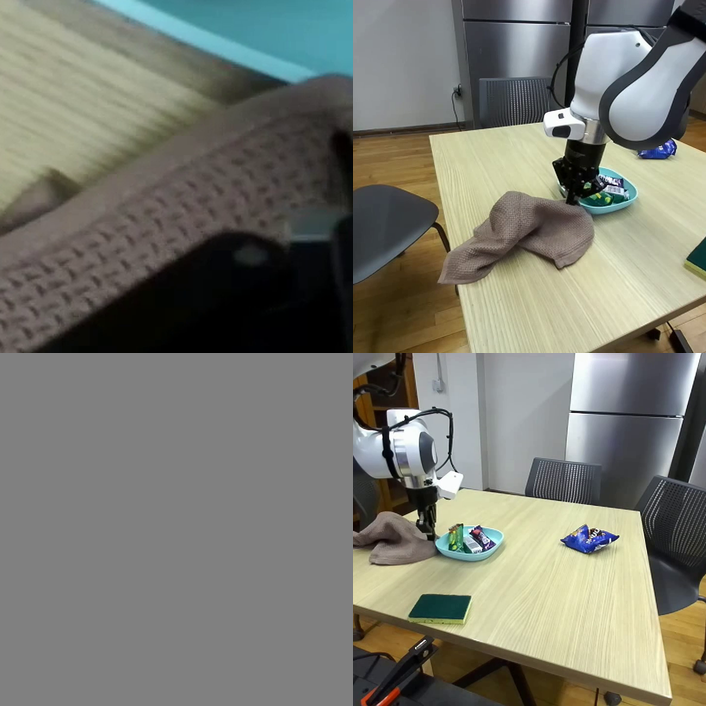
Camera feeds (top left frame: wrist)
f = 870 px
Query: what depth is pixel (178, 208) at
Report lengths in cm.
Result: 20 cm
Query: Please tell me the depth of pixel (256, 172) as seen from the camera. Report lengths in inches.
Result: 7 in
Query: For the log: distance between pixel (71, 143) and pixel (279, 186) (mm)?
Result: 55 mm
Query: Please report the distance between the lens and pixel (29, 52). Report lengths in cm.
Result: 20 cm
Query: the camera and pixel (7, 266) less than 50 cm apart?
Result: yep
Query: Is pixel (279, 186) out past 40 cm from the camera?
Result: nope
